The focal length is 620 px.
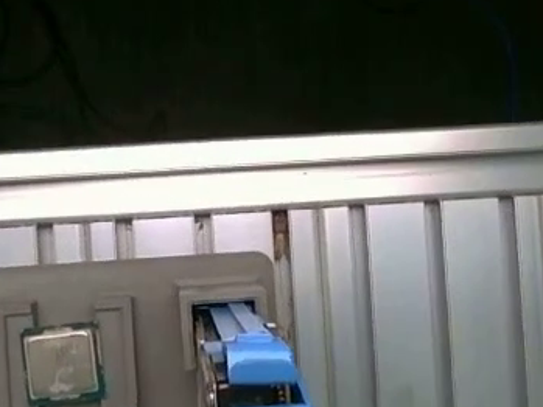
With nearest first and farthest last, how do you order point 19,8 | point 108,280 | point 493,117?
point 108,280 < point 19,8 < point 493,117

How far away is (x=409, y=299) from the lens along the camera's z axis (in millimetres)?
325

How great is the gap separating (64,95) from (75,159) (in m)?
0.880

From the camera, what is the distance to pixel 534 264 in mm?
334

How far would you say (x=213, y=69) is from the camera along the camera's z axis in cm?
115.0

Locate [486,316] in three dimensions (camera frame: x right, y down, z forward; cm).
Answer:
(11.1, 5.9, 33.0)

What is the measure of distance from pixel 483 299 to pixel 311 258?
0.093 metres

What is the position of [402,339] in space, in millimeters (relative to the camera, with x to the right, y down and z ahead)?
(67, 70, 324)

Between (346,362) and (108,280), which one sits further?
(346,362)

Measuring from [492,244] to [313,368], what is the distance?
0.114 meters

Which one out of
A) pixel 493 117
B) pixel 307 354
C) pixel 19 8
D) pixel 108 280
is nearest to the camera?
pixel 108 280

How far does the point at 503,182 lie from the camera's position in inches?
13.09

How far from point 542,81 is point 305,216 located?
1.072 m

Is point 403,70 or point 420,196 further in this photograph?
point 403,70

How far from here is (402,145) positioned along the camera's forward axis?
325 millimetres

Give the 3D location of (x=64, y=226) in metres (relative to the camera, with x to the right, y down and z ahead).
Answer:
(-0.104, 0.011, 0.303)

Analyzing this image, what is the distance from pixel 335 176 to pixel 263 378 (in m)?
0.185

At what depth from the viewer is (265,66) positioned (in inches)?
45.77

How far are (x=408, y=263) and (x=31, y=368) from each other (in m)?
0.194

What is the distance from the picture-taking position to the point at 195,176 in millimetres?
313

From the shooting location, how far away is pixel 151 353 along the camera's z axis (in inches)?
11.70

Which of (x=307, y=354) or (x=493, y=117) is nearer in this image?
(x=307, y=354)

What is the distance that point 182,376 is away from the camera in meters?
0.299
